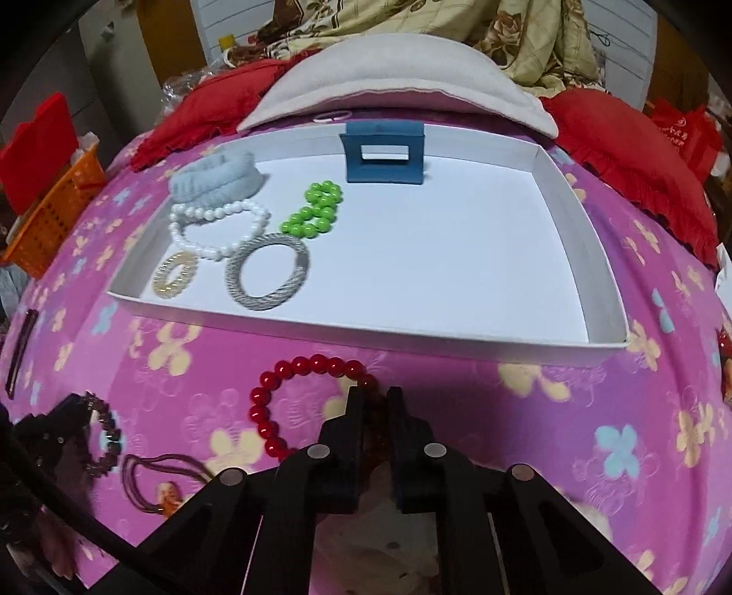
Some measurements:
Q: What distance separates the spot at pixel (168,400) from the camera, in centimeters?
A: 13.7
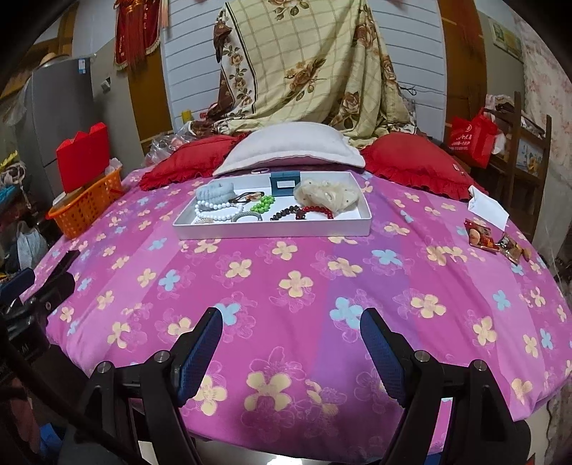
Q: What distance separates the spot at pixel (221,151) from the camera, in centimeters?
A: 63.8
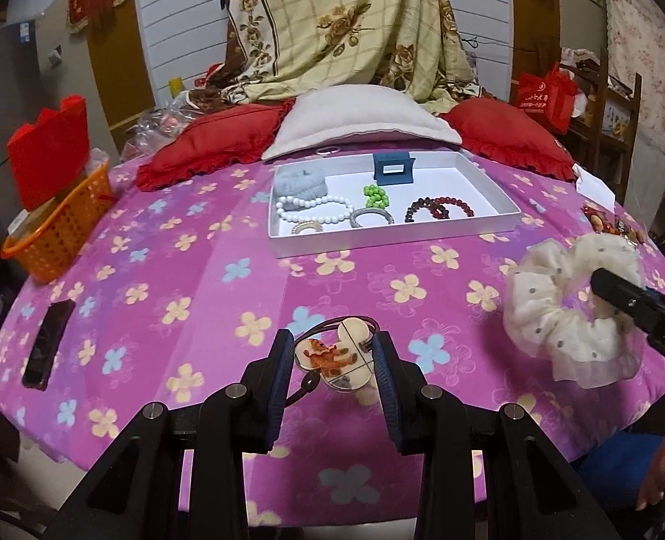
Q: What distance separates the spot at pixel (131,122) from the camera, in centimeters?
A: 101.3
